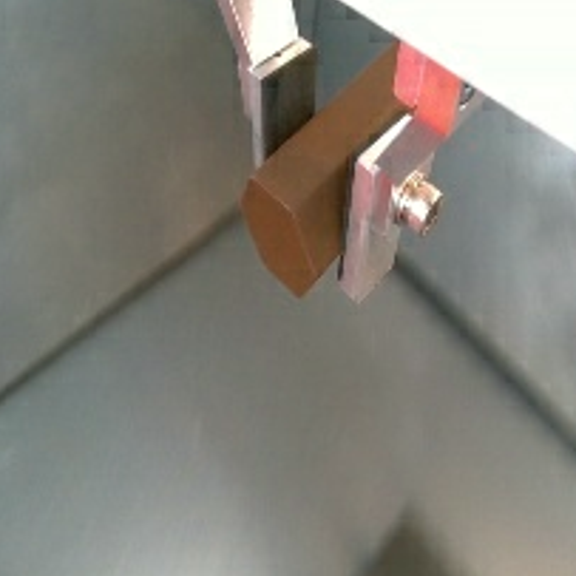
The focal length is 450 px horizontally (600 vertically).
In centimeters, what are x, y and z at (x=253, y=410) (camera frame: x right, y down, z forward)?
(-2.2, 5.9, 28.4)

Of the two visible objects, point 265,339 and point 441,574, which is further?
point 265,339

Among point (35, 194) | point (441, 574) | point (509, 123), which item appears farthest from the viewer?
point (509, 123)

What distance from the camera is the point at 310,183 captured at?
125 mm

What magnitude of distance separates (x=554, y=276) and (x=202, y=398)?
23.5 centimetres

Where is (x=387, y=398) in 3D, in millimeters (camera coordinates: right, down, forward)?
(66, 55, 292)

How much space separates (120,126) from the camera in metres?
0.30

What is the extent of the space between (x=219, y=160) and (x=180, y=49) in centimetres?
6.2

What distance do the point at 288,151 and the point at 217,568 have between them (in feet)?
0.61

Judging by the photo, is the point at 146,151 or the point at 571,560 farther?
the point at 146,151

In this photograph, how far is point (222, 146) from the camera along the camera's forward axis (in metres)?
0.34

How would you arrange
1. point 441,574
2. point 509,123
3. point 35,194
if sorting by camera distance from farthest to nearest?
1. point 509,123
2. point 35,194
3. point 441,574

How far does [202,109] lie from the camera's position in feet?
1.08

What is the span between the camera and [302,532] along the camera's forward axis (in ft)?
0.83

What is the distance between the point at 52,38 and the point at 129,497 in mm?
213

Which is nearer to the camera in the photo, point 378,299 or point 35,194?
point 35,194

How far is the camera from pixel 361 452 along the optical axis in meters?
0.28

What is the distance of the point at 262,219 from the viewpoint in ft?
0.44

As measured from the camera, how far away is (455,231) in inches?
12.43

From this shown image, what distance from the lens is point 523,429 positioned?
0.29 metres

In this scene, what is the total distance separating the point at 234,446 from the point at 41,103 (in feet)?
0.65

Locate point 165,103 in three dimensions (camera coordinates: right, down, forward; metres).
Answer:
(-0.085, -0.096, 0.314)

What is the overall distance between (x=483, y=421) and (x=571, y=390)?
0.06m
